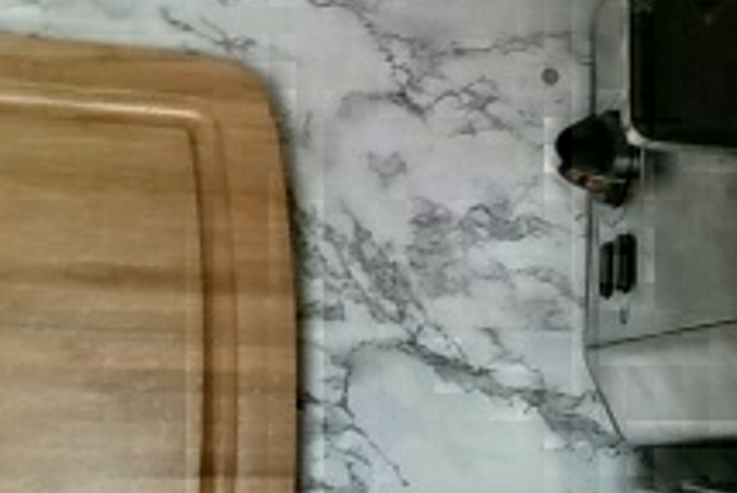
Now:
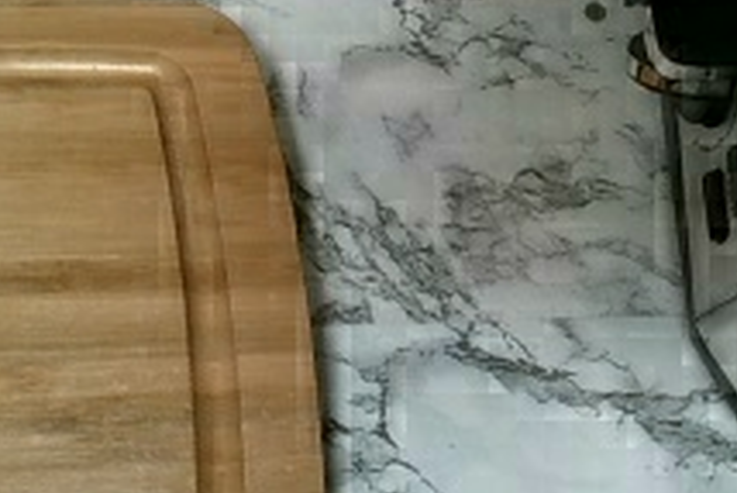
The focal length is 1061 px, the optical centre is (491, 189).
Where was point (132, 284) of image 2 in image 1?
[164, 285]
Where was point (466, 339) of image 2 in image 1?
[415, 338]
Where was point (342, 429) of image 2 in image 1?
[314, 400]
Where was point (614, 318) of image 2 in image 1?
[532, 331]
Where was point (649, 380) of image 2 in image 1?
[552, 381]
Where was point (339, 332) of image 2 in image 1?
[318, 325]
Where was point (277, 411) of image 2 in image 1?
[265, 390]
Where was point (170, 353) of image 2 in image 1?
[190, 340]
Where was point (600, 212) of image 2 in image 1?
[532, 244]
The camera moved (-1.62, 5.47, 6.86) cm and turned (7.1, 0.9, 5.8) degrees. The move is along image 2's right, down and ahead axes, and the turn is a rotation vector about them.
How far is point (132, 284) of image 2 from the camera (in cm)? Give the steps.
In image 1: (164, 285)
Lens distortion: small
Without the rotation = (164, 285) rotated by (-7.1, -0.9, -5.8) degrees = (157, 455)
Disparity in y = 455 − 284 = 171 px
Pixels from centre = 455 − 189 = 266 px
Depth = (focal length × move down − pixels from centre × move ahead) ÷ disparity = (1061 × 5.47 − 266 × 6.86) ÷ 171 = (5803.67 − 1824.76) ÷ 171 = 3978.91 ÷ 171 = 23.3 cm
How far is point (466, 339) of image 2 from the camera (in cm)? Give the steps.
In image 1: (415, 338)
Lens distortion: small
Without the rotation = (415, 338) rotated by (-7.1, -0.9, -5.8) degrees = (419, 483)
Disparity in y = 483 − 339 = 144 px
Pixels from centre = 483 − 189 = 294 px
Depth = (focal length × move down − pixels from centre × move ahead) ÷ disparity = (1061 × 5.47 − 294 × 6.86) ÷ 144 = (5803.67 − 2016.84) ÷ 144 = 3786.83 ÷ 144 = 26.3 cm
